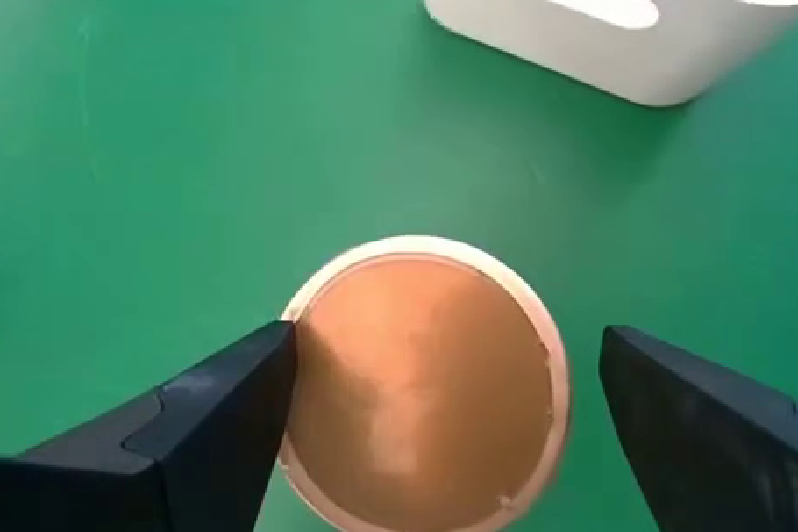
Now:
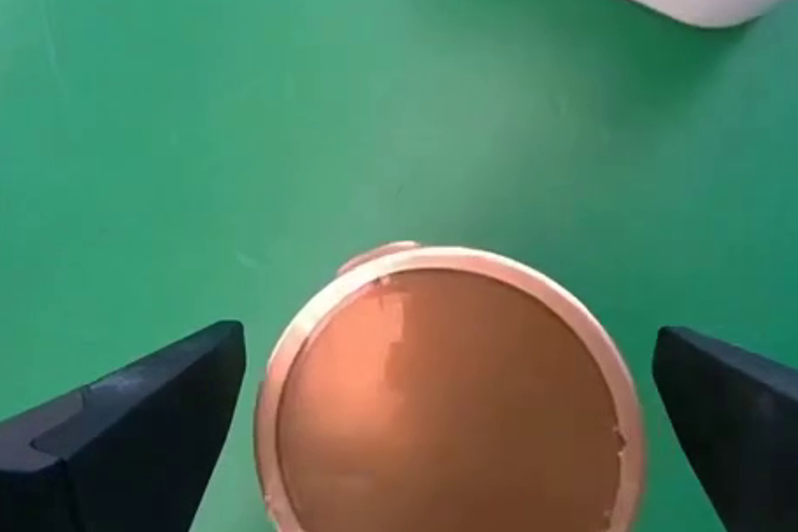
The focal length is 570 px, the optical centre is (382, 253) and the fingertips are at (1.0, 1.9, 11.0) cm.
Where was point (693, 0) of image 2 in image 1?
[638, 84]
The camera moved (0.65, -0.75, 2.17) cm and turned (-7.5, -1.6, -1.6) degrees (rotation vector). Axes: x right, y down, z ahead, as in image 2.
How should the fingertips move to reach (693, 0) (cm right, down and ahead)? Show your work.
In image 1: (638, 84)
Lens distortion: small, but the point shifts too little to triangulate reliably
Depth by eye: about 16.3 cm
Right of the camera = (x - centre x) * depth / focal length = (693 - 382) * 16.3 / 570 = 8.9 cm
Down from the camera = (y - centre y) * depth / focal length = (0 - 253) * 16.3 / 570 = -7.2 cm
From the fingertips = (right, down, depth) - fingertips = (8.9, -7.2, 16.3) - (1.0, 1.9, 11.0) = (7.9, -9.1, 5.3) cm
Between the fingers? no
